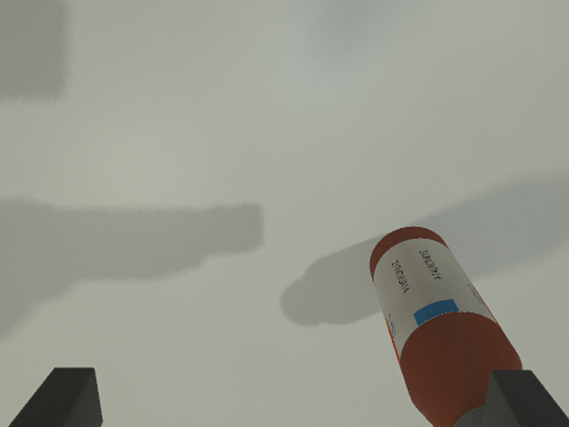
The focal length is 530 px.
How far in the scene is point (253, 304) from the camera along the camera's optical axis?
30.0 centimetres

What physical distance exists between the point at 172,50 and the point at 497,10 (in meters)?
0.151

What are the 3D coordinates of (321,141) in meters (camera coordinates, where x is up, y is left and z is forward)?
(0.036, -0.018, 0.263)

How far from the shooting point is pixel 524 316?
304 mm

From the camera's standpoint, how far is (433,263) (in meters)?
0.243

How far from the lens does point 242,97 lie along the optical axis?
0.254 metres

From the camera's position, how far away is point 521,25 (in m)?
0.242

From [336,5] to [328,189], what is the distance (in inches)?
3.52

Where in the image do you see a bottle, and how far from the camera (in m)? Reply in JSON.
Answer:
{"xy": [444, 346], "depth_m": 0.193}

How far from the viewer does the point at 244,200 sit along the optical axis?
0.275 meters

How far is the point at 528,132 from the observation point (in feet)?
0.859

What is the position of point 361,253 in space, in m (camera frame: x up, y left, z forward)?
(-0.022, -0.042, 0.288)

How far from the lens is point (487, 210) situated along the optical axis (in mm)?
278
